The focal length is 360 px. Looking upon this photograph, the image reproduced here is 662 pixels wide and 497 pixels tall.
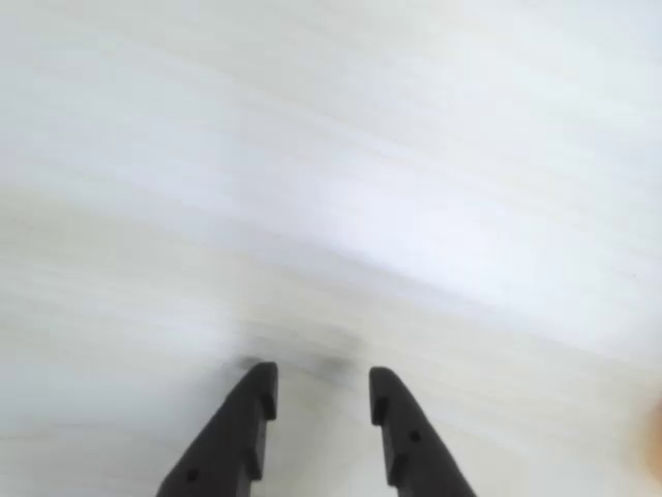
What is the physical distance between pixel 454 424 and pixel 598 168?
4.59 inches

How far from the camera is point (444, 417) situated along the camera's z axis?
5.27 inches

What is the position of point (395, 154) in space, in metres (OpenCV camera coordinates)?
(0.035, -0.044, 0.134)

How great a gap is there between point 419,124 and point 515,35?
58mm

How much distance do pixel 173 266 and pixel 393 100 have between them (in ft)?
0.330

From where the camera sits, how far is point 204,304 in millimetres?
124

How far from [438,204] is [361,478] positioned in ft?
0.344

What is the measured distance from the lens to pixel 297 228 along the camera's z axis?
128 mm

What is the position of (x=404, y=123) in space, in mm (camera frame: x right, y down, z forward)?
(39, -55, 135)

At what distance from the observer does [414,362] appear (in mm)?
132

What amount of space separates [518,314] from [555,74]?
0.099m

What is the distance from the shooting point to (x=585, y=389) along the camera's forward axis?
0.461 ft

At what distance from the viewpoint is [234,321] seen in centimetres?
12.5

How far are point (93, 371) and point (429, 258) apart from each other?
0.405 ft

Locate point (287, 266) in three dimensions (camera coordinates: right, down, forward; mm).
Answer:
(-5, -2, 127)

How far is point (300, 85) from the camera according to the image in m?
0.131

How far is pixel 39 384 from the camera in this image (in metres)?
0.117

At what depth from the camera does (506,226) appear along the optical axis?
137 mm
